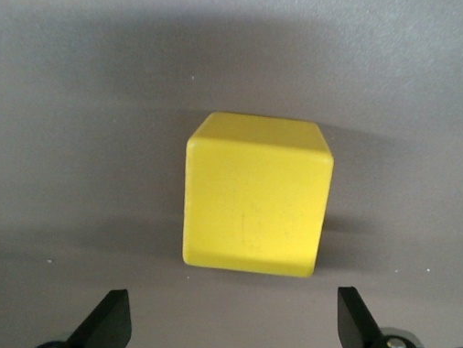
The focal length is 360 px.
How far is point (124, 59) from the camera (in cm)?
15.7
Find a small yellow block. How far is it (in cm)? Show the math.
Position in the image: (260, 170)
Endpoints: (186, 186), (326, 201)
Size in pixels = sqrt((326 - 186)**2 + (201 - 186)**2) = 141 px
Actual size ~ 5.0 cm
Depth = focal length * actual size / size in pixels = 360 * 5.0 / 141 = 12.8 cm
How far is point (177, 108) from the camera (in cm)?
16.3
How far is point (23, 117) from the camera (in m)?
0.168
